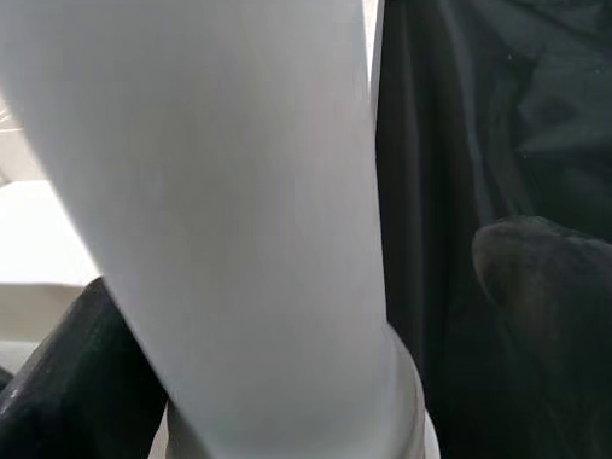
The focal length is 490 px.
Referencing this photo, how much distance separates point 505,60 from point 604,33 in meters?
0.112

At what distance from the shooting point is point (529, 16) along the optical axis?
51.6 cm

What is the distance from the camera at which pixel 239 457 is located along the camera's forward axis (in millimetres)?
70

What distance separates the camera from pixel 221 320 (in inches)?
2.36

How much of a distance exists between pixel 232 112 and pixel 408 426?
57 mm

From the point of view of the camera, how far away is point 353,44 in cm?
6.7

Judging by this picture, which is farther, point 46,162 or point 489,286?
point 489,286

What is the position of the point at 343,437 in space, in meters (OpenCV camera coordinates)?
(0.005, 0.030, 0.073)

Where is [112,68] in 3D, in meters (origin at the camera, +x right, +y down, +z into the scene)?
(-0.024, -0.020, 0.060)

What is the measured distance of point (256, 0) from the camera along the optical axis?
6.2cm

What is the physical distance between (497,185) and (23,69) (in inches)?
11.71

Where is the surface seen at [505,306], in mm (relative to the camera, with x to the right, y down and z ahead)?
(35, 13, 88)

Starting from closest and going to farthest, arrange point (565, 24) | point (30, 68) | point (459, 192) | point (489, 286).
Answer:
point (30, 68) → point (489, 286) → point (459, 192) → point (565, 24)

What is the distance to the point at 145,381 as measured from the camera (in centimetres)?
6.9

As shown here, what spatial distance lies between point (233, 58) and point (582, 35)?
0.544m

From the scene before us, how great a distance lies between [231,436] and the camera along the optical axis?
0.226 feet

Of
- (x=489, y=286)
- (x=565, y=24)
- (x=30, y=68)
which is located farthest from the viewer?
(x=565, y=24)

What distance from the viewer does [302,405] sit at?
0.069 m

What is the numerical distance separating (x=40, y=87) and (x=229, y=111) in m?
0.024

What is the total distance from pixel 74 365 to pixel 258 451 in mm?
28

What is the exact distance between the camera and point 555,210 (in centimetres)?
29.0

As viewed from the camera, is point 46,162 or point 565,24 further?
point 565,24

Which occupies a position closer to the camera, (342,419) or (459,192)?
(342,419)
